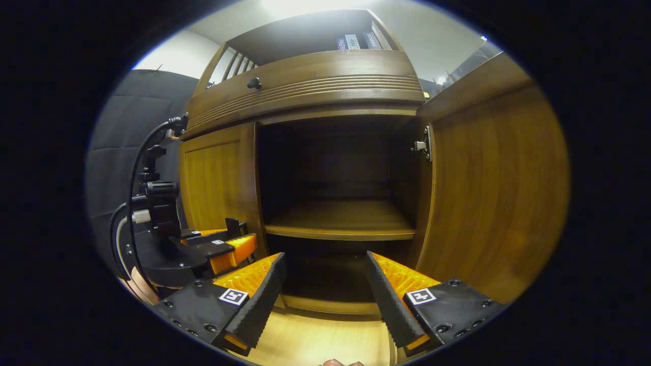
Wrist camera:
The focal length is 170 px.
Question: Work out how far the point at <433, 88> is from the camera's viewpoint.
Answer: 79.1cm

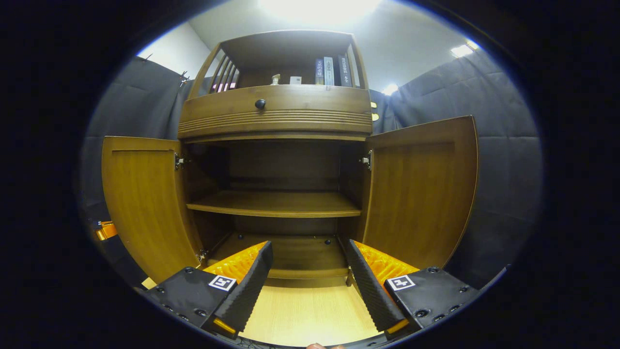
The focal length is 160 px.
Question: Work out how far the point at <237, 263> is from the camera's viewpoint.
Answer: 9.4cm

